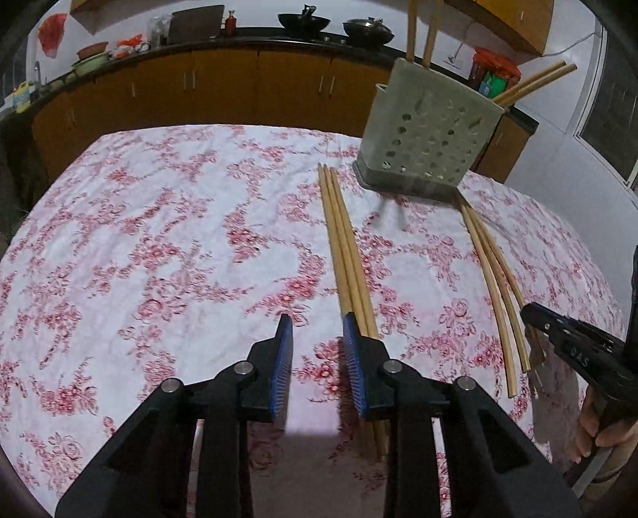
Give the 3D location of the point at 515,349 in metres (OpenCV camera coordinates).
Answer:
(0.179, 0.082, 0.158)

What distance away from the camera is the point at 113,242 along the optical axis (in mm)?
153

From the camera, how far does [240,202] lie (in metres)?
0.209

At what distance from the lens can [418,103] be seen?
17.9cm

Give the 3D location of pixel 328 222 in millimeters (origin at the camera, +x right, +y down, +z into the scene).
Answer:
(9, -31, 208)

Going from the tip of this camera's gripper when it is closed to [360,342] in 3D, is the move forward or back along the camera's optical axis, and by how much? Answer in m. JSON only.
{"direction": "back", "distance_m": 0.033}

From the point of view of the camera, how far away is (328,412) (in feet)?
0.379

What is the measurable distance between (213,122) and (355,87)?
0.839 meters

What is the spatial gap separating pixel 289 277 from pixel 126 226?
0.153m

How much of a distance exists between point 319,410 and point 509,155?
83.58 inches

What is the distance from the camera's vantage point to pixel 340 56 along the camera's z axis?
3.144 ft

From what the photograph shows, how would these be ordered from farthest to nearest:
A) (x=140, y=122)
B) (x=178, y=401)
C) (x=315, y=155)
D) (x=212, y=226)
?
(x=140, y=122), (x=315, y=155), (x=212, y=226), (x=178, y=401)

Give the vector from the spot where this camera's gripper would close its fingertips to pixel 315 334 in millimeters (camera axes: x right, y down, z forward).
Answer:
(-2, 11, 15)

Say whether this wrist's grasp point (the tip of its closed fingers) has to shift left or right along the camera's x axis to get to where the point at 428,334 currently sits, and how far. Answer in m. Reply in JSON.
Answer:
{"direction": "right", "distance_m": 0.079}

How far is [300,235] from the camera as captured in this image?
195 mm

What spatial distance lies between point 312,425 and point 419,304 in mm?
115

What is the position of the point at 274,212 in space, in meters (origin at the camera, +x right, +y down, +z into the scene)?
(-0.038, -0.040, 0.208)

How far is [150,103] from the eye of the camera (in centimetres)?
100.8

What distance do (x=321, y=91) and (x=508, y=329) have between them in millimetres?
1372

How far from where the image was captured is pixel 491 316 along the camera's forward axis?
0.577ft

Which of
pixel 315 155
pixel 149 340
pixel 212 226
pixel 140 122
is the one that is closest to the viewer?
pixel 149 340

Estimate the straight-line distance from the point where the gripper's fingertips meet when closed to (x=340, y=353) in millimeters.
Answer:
27

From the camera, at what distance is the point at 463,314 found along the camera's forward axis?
0.566 feet

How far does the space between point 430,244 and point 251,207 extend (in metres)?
0.170

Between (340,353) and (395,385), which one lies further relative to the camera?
(340,353)

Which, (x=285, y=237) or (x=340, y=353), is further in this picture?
(x=285, y=237)
